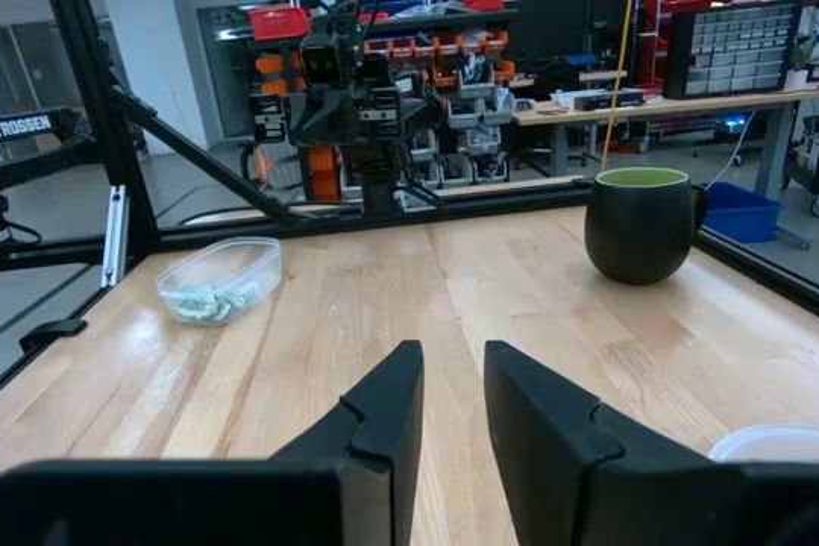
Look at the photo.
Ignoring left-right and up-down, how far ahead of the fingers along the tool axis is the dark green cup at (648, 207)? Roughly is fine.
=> Something like 35 cm.
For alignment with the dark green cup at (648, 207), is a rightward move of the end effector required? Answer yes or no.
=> yes
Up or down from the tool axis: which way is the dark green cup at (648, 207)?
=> The gripper should go down.
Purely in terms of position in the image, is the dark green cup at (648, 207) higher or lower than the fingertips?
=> The dark green cup at (648, 207) is higher in the image.
